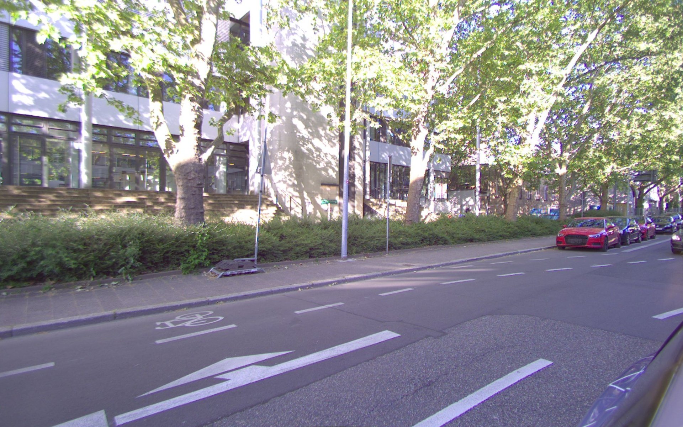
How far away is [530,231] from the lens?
19533 mm

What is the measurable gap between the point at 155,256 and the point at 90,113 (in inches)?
397

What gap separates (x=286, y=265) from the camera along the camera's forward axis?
908cm

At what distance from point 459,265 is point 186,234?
745cm

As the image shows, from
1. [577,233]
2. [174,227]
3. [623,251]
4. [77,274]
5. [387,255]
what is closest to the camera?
[77,274]

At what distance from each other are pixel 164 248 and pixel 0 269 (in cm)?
256

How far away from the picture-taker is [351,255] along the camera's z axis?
35.9 feet

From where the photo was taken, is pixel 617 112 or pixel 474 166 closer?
pixel 617 112

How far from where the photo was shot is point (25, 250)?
6240 millimetres

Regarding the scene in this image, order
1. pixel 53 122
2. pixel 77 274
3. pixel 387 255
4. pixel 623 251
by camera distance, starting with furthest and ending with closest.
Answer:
pixel 53 122, pixel 623 251, pixel 387 255, pixel 77 274

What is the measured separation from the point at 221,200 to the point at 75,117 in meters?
8.01

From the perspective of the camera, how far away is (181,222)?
8.45m

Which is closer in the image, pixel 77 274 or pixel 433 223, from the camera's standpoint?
pixel 77 274

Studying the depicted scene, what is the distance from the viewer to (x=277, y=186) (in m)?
18.4

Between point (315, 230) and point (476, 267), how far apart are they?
4.78m

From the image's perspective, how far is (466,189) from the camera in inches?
1802

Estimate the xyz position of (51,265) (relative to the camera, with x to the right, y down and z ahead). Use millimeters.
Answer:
(-4967, 945, 6143)

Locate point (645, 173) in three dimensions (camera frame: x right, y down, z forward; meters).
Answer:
(30.53, -3.41, 34.90)

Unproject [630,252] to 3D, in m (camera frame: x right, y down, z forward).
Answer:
(11.39, 1.60, 13.71)

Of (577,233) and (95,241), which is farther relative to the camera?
(577,233)

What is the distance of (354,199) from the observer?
2192cm

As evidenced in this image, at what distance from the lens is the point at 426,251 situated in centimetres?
1264

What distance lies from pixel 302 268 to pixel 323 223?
3682 millimetres
